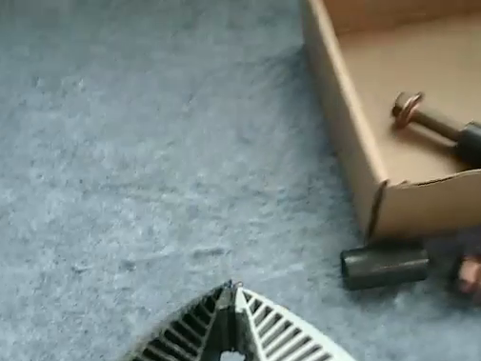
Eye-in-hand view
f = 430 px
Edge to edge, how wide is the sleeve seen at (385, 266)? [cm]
I'd estimate 1.7 cm.
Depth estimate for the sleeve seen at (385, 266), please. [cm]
Looks like 18.4 cm.
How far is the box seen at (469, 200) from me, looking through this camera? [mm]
It's roughly 180 mm from the lens.
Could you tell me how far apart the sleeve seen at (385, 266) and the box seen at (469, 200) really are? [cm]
Best guess: 4.4 cm.
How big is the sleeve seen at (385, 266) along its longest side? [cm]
close to 3.7 cm
